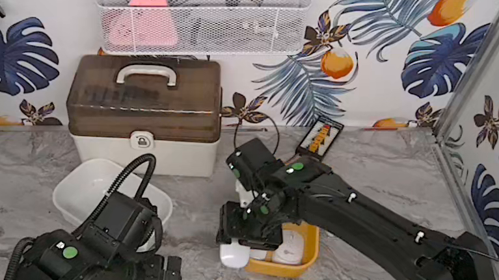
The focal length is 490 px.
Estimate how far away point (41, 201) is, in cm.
110.8
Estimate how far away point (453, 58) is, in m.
1.10
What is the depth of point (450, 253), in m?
0.53
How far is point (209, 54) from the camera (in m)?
1.11
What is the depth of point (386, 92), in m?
1.18
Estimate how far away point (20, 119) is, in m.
1.26
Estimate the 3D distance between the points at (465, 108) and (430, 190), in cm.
23.6
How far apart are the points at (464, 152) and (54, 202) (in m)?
0.99
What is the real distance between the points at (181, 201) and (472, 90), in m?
0.72
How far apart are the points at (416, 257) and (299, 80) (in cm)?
71.7
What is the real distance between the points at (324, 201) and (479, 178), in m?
0.73
